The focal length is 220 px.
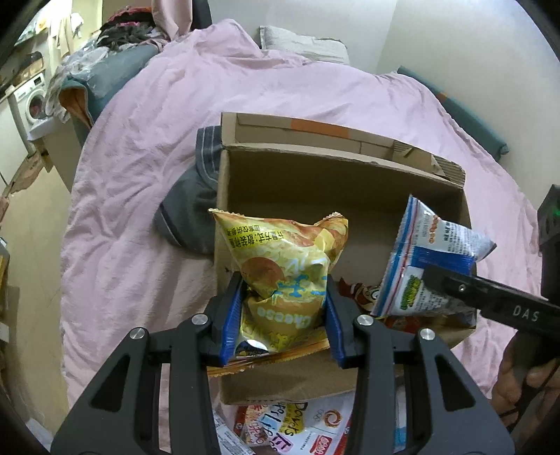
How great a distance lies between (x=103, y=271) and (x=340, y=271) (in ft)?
0.967

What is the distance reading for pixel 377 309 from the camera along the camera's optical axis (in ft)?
0.488

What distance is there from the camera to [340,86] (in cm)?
67.5

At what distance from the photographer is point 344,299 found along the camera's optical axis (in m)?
0.091

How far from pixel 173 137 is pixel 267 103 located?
28.4 centimetres

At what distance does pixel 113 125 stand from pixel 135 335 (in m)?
0.348

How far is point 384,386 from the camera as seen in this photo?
4.3 cm

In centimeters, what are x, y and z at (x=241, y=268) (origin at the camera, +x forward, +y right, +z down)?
(9.4, -1.8, 1.9)

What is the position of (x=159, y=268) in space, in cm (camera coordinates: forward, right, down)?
(22.1, -14.4, 5.1)

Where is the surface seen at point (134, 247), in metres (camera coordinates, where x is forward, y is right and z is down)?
(0.227, -0.185, 0.028)

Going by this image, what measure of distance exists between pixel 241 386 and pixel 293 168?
174 mm

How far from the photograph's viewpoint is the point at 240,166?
16.4cm

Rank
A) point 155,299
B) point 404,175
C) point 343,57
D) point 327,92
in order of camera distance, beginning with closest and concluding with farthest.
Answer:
point 404,175, point 155,299, point 327,92, point 343,57

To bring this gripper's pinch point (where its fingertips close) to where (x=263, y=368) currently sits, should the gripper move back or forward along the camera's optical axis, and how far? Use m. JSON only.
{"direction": "forward", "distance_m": 0.024}

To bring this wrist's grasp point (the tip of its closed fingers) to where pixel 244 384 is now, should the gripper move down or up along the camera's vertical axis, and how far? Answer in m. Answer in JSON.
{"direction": "down", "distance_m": 0.083}

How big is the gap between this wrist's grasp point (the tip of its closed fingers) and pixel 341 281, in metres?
0.122

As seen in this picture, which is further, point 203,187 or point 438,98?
point 438,98

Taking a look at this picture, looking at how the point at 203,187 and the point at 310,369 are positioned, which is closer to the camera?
the point at 310,369

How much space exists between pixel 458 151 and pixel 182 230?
36.83 inches

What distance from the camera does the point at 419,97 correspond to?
74.5 centimetres

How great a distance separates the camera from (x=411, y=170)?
0.175 metres

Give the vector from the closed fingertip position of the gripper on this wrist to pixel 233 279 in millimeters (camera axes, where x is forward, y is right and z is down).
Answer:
(-28, -23, -8)

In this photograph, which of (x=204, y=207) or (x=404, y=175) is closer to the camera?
(x=404, y=175)

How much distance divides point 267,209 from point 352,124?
0.409 metres

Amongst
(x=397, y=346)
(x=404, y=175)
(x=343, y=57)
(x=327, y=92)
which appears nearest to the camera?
(x=397, y=346)

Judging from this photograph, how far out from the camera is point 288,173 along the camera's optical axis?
18.1 cm

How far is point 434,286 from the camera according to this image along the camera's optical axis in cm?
12.7
